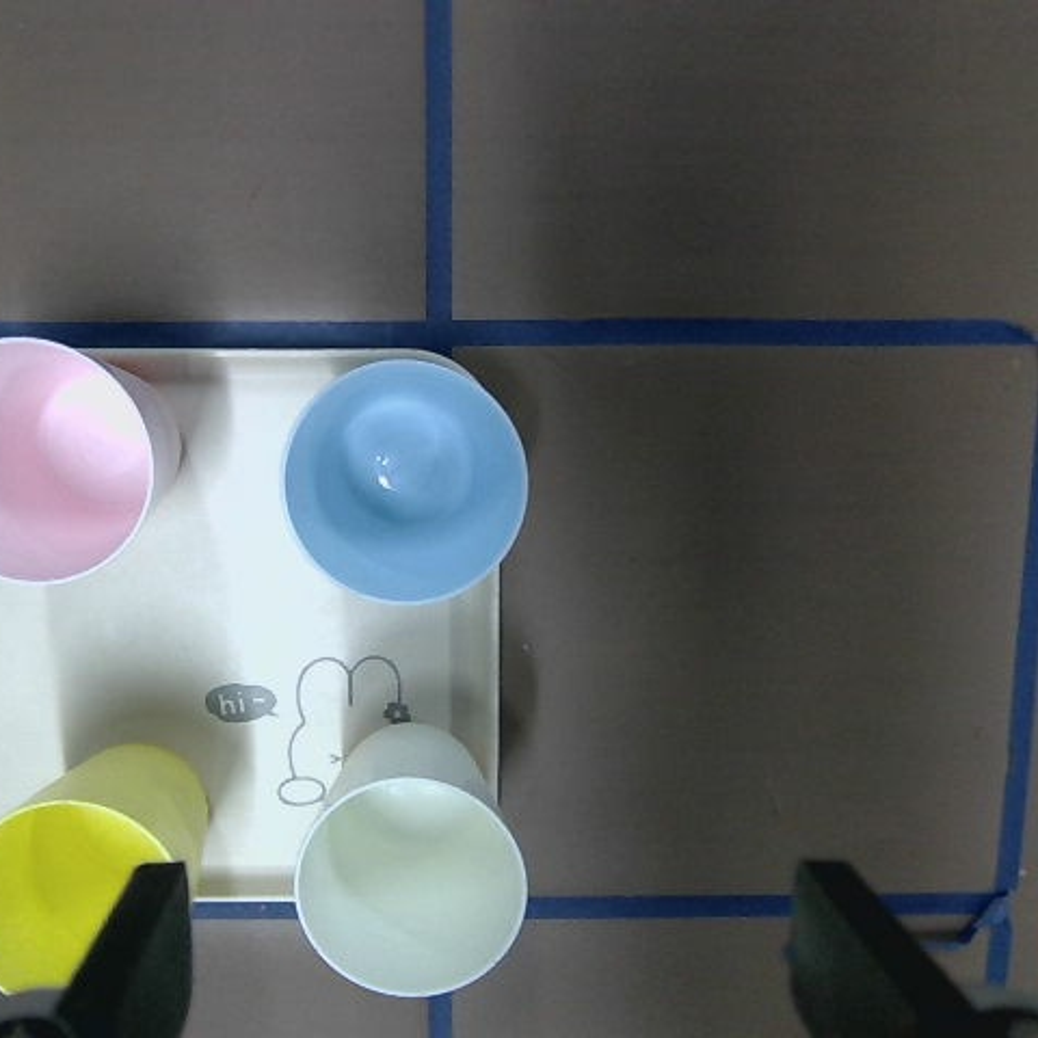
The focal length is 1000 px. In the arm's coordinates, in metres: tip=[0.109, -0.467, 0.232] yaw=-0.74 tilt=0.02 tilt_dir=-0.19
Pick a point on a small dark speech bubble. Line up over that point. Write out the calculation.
Small dark speech bubble: pixel (236, 703)
Going straight down, the gripper lands at: (449, 604)
Error right in the image ~ -0.086 m
Error up in the image ~ -0.039 m
Image right, in the arm's axes = (cos(yaw), sin(yaw)) = (cos(-0.74), sin(-0.74)) = (0.738, -0.674)
Image up, in the arm's axes = (-sin(yaw), cos(yaw)) = (0.674, 0.738)
Move = error right * image right + error up * image up = -0.086 * (0.738, -0.674) + (-0.039) * (0.674, 0.738) = (-0.090, 0.029) m
New position = tip + move = (0.109, -0.467) + (-0.090, 0.029) = (0.019, -0.438) m
Distance to move = sqrt((-0.090)**2 + 0.029**2) = 0.095 m
Lined up to begin with (within 0.02 m)? 0.095 >= 0.02, so no
